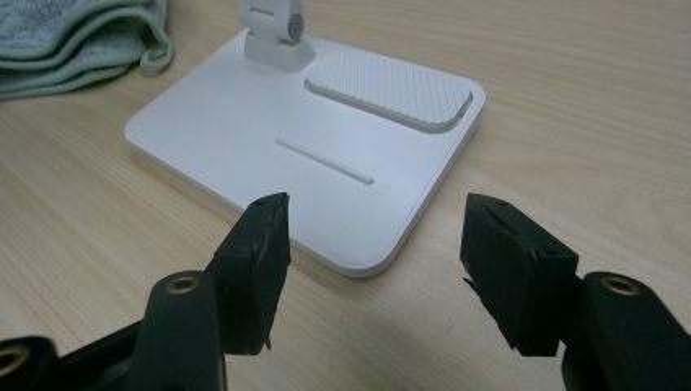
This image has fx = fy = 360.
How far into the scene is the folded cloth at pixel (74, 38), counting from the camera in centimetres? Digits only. 23.9
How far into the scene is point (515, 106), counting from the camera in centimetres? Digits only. 19.4
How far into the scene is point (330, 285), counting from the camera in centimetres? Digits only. 14.2
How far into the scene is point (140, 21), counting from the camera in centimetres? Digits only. 26.3
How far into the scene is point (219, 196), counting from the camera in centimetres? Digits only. 16.3
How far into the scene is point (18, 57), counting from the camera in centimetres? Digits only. 24.0
